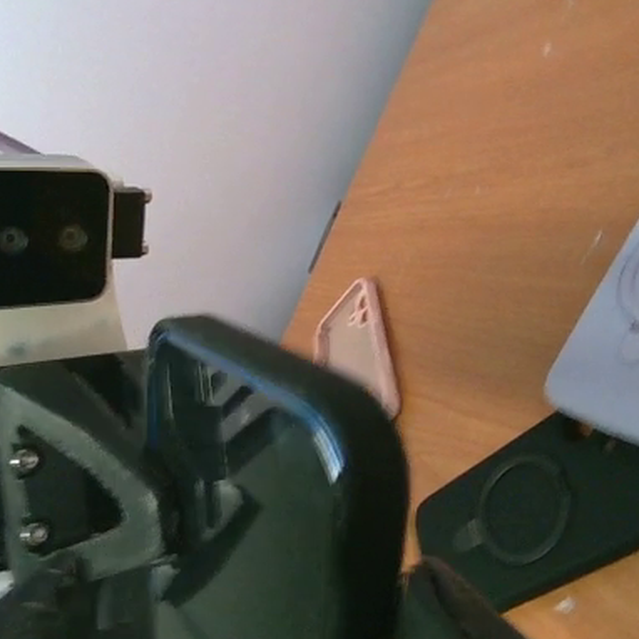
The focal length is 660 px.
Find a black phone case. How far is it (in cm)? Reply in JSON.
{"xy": [562, 502], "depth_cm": 29.5}
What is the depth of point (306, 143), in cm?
72.8
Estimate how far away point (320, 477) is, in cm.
8.7
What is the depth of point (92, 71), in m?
0.650
